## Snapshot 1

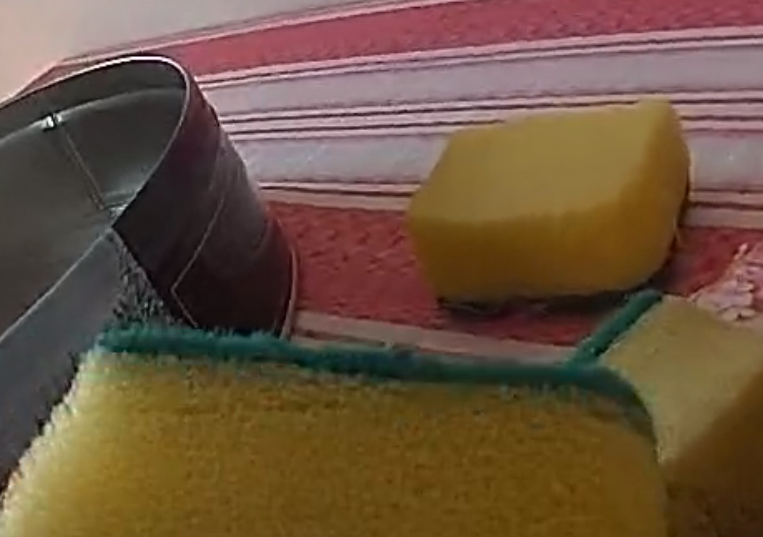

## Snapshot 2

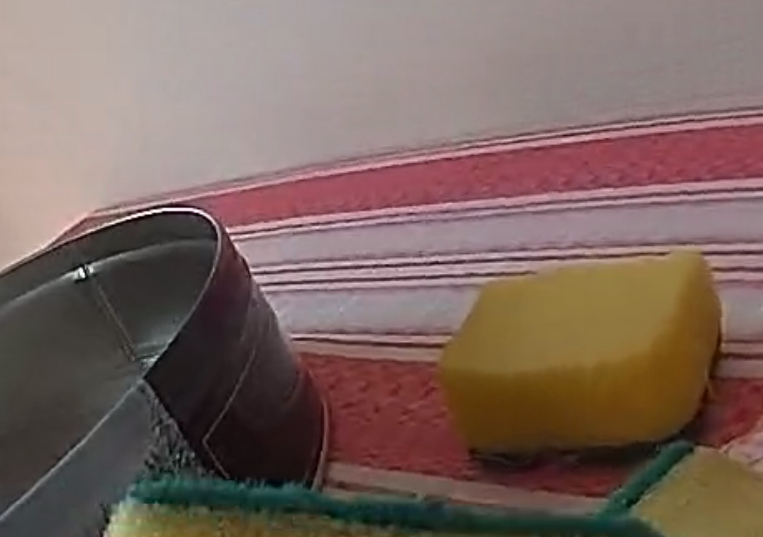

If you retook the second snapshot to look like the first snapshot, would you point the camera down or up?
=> Down
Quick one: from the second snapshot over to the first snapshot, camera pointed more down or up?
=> Down
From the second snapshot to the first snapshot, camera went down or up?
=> Down
